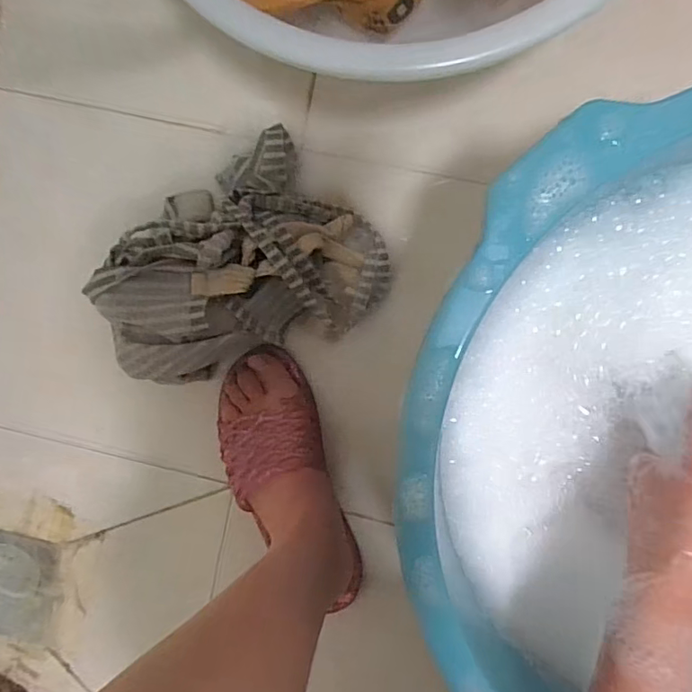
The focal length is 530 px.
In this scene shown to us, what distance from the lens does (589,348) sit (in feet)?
1.049

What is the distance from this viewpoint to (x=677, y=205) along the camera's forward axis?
0.294m

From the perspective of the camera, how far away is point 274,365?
0.444 metres

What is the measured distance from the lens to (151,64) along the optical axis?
1.482ft

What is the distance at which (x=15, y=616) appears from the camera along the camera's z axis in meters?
0.510

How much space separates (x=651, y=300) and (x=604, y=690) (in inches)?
7.93

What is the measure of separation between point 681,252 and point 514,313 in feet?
0.307

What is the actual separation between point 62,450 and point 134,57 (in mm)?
349

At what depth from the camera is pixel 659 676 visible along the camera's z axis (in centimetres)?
24.3

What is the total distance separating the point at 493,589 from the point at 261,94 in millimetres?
413

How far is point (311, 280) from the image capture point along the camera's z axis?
0.413 metres

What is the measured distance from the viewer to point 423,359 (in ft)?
0.854

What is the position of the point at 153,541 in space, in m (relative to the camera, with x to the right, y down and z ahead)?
(-0.178, 0.180, 0.492)

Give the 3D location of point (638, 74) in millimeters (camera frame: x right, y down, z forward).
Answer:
(231, -215, 422)

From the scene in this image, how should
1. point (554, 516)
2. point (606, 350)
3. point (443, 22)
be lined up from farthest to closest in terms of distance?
1. point (443, 22)
2. point (554, 516)
3. point (606, 350)

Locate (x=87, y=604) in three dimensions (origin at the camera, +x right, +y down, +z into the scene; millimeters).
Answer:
(-242, 242, 501)

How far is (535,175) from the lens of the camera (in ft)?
0.798

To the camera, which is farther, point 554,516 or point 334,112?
point 334,112

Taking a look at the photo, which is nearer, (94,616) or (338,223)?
(338,223)

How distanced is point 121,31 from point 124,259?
206 mm

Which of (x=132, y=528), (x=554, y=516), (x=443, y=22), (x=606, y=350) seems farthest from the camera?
(x=132, y=528)

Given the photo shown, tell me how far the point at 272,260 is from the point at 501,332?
175 millimetres

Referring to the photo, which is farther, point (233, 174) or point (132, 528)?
point (132, 528)
